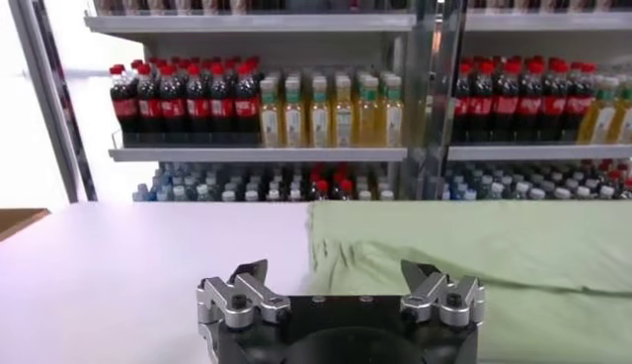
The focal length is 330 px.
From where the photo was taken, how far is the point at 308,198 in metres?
1.052

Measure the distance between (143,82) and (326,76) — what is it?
534mm

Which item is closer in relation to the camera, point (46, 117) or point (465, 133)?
point (465, 133)

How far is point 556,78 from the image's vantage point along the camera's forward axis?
0.920m

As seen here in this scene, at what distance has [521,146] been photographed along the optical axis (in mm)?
957

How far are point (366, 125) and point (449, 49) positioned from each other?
29.4cm

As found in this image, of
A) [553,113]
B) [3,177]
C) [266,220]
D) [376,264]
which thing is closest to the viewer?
[376,264]

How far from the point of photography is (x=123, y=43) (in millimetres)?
1476

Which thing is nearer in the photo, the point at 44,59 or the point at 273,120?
the point at 273,120

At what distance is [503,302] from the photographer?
0.281 meters

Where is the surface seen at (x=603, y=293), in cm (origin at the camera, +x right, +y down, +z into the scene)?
(26.0, 9.6, 29.2)

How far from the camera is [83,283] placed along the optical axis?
11.86 inches

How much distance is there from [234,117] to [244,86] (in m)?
0.094

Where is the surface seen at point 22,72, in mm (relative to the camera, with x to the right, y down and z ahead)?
(-1416, -550, 1559)

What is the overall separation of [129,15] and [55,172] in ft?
4.339

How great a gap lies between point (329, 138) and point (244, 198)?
1.151 feet

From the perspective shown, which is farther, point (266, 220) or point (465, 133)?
point (465, 133)

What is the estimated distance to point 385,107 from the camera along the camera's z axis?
945mm

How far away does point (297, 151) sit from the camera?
3.152 feet

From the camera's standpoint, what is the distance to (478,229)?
1.285 feet

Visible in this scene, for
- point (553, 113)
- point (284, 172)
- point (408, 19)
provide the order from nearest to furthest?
point (408, 19)
point (553, 113)
point (284, 172)

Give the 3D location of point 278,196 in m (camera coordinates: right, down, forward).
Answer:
(-0.119, 0.029, 1.048)

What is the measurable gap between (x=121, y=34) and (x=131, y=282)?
0.981m
